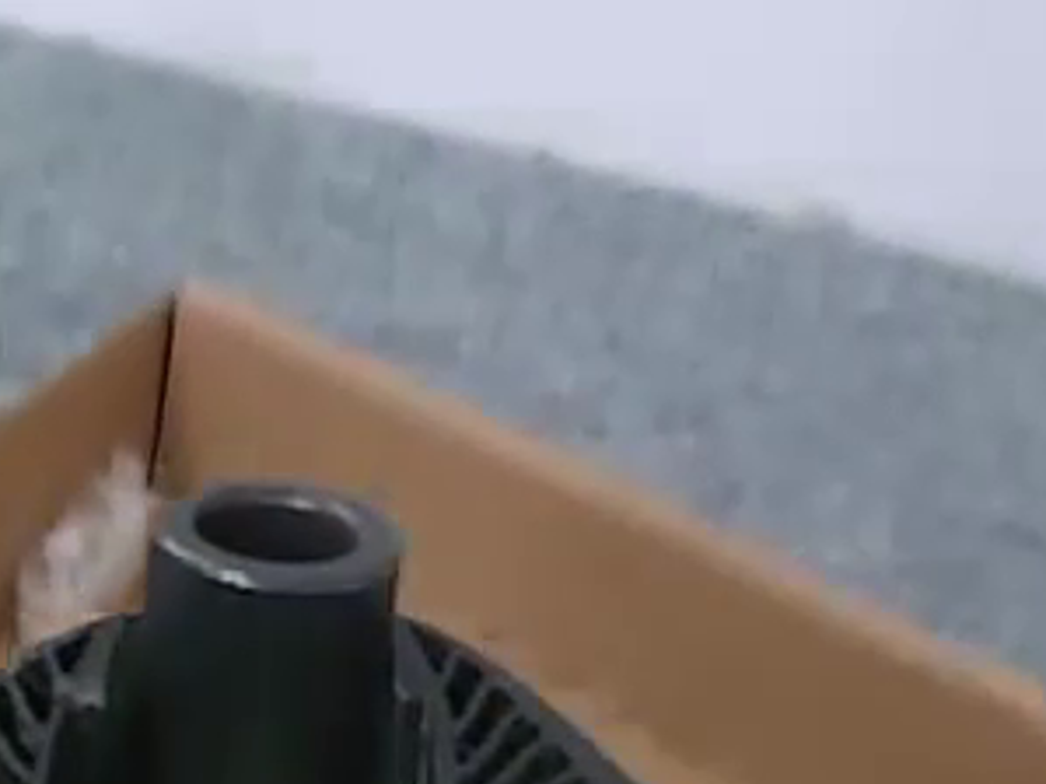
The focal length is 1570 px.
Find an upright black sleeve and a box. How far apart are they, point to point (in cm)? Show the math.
Upright black sleeve: pixel (257, 719), depth ≈ 11.0 cm
Box: pixel (736, 684), depth ≈ 22.8 cm
Offset across the image ≈ 6.6 cm
Depth offset = 22.8 - 11.0 = 11.8 cm
Straight-line distance = sqrt(offset across the image^2 + depth offset^2) = sqrt(6.6^2 + 11.8^2) = 13.5 cm
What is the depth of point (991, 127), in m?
0.372
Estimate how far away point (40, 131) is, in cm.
39.8
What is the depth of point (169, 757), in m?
0.113
